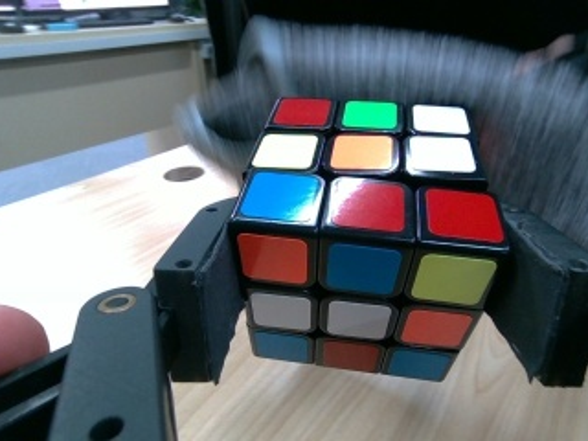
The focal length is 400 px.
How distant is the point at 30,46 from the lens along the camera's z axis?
1.343 metres

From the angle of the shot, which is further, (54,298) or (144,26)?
(144,26)

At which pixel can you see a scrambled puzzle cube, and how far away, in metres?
(368, 239), 0.083 metres

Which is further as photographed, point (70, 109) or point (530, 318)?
point (70, 109)

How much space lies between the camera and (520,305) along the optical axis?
0.080 metres

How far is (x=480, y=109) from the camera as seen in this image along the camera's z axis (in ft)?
0.441

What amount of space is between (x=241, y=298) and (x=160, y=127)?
1.867 meters

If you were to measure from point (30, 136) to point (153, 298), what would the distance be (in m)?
1.638

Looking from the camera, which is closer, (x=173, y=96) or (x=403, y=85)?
(x=403, y=85)

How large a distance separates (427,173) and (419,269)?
0.024 m

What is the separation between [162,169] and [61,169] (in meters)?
1.255

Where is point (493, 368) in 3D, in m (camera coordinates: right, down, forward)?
(0.117, 0.087, 0.226)

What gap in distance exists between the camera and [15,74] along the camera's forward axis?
4.402 ft

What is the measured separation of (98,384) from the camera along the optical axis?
0.054 metres

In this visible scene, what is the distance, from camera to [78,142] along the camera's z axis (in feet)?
5.122

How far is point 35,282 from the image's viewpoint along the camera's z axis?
0.318m

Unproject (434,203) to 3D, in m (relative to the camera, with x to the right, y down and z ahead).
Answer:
(0.032, -0.004, 0.088)

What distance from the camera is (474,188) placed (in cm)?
9.2
